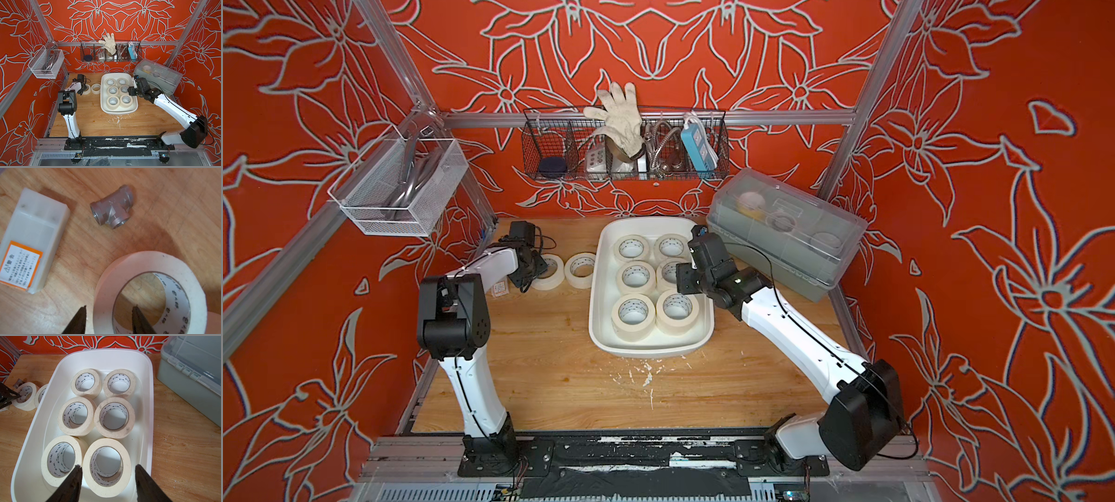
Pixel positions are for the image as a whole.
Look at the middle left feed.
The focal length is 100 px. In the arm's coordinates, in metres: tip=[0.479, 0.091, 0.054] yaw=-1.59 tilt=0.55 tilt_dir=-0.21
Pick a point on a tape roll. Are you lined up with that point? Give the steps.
Tape roll: at (148, 263)
Spot straight below the gripper: (107, 311)
Gap right in the picture ≈ 0.041 m
Gap up in the picture ≈ 0.042 m
Picture right, in the arm's axes = (cos(yaw), sin(yaw)) = (cos(-1.59), sin(-1.59)) = (-0.019, -1.000)
Picture up, in the arm's axes = (-sin(yaw), cos(yaw)) = (1.000, -0.019)
Move = gap right * picture right + gap up * picture up = 0.041 * (-0.019, -1.000) + 0.042 * (1.000, -0.019) = (0.041, -0.042) m
Goal = tip + move = (0.479, 0.091) + (0.041, -0.042) = (0.520, 0.049) m
Length of the move = sqrt(0.041^2 + (-0.042)^2) = 0.059 m
Lined up (within 0.02 m)? 0.059 >= 0.02, so no
